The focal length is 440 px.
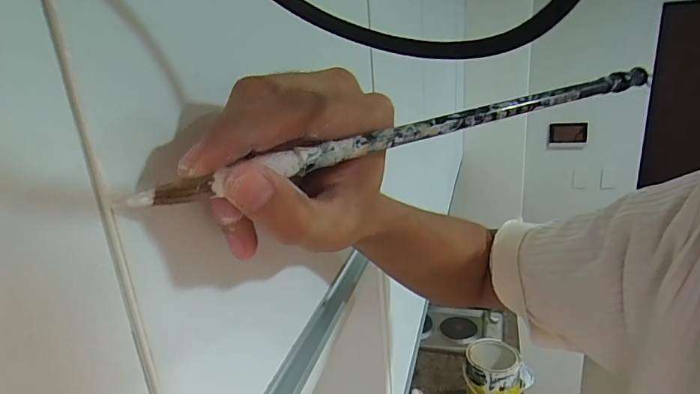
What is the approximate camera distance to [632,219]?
11.38 inches

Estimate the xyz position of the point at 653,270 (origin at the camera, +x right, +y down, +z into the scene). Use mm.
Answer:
(191, 46, 279)

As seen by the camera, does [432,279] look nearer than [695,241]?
No

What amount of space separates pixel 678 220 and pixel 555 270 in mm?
93

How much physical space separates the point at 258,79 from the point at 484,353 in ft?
4.559

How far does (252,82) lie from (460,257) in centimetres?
25.4

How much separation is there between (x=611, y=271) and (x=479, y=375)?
116.2 centimetres

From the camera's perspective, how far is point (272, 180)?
5.87 inches

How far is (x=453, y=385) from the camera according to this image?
1.527 metres

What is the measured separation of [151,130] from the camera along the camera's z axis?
158 mm

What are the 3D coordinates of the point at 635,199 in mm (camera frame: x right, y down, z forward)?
(197, 2, 304)

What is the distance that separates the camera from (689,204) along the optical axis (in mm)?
259

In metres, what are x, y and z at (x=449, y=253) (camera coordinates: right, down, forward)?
(0.079, 0.045, 0.353)

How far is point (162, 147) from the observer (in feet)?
0.530

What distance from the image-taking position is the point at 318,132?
0.535 feet

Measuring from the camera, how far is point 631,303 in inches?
11.54

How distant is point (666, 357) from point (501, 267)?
0.417ft

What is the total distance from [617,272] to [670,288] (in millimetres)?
36

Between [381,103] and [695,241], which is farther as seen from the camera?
[695,241]

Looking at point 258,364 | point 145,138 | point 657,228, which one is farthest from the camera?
point 657,228

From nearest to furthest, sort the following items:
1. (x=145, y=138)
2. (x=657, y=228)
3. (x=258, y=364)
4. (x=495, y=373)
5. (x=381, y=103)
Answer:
(x=145, y=138)
(x=381, y=103)
(x=258, y=364)
(x=657, y=228)
(x=495, y=373)

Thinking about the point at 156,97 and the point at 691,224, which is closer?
the point at 156,97

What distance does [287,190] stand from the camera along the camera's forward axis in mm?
153
